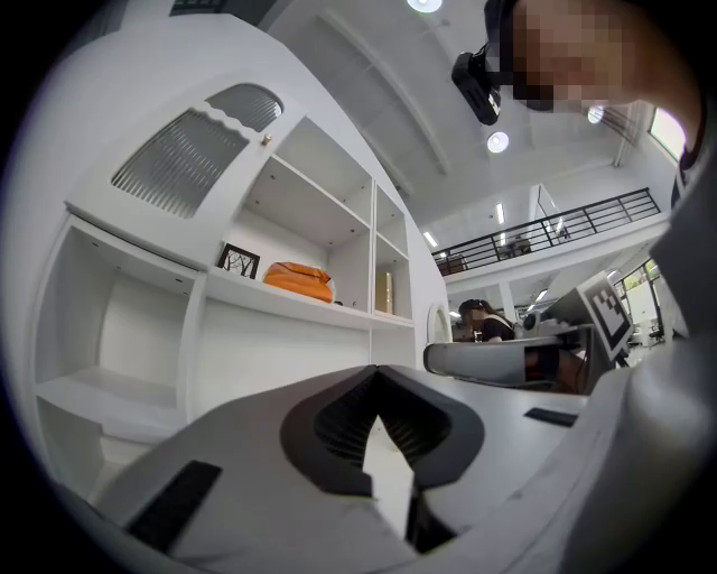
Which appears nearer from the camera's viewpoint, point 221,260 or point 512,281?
point 221,260

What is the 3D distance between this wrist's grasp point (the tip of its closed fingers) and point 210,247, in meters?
0.281

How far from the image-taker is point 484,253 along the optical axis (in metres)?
3.710

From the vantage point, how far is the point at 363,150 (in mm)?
1252

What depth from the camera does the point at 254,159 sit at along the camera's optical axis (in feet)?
0.890

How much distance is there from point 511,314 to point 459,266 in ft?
5.230

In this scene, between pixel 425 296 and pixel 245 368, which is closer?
pixel 245 368

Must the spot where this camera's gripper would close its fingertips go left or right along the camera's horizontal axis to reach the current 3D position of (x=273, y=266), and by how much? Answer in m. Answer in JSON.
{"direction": "left", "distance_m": 0.210}

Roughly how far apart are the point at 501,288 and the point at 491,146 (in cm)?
297.3

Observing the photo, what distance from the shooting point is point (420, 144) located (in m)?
2.534

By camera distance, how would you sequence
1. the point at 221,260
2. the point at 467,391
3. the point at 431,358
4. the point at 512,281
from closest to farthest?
the point at 467,391, the point at 431,358, the point at 221,260, the point at 512,281

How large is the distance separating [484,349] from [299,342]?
0.537 meters

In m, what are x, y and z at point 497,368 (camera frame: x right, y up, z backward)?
(0.093, -0.060, -0.094)

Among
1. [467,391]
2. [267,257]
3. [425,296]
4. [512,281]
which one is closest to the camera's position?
[467,391]

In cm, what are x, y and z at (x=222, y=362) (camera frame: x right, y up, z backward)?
(-37.0, -20.4, -33.4)

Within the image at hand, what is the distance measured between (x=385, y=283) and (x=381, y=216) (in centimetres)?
38.8

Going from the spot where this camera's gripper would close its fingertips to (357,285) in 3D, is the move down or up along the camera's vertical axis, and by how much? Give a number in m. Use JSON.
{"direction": "up", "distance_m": 0.049}

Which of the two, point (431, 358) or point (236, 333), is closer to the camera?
point (431, 358)

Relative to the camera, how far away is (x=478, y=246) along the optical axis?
146.94 inches

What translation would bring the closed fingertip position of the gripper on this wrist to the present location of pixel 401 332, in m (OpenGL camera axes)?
(0.146, -0.156, -0.594)

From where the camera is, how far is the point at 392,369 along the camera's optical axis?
102 millimetres

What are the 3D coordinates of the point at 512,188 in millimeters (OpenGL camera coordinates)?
(3486, 2265, -2941)

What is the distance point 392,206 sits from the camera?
0.824m

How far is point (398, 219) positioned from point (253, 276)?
746 mm

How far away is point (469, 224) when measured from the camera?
3886mm

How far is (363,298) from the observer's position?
499 millimetres

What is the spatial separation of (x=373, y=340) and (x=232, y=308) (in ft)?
1.946
